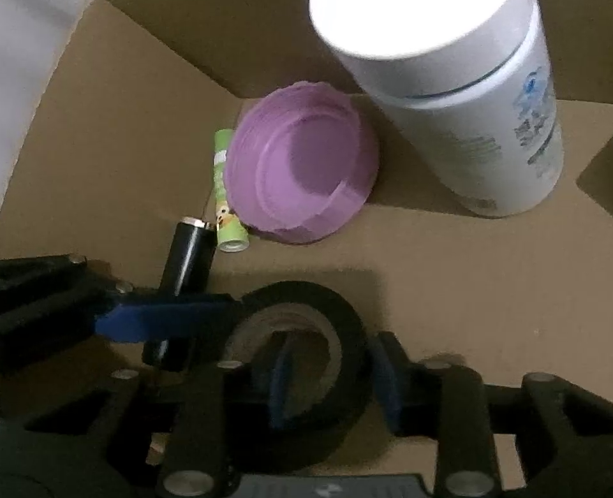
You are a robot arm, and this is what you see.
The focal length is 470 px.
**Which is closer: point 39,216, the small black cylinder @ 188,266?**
point 39,216

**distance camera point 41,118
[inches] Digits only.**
6.9

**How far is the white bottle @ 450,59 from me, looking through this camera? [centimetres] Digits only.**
8.9

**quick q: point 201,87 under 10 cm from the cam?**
nope

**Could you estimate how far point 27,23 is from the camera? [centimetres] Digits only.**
88.0

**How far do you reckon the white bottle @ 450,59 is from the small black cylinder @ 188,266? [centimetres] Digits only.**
17.6

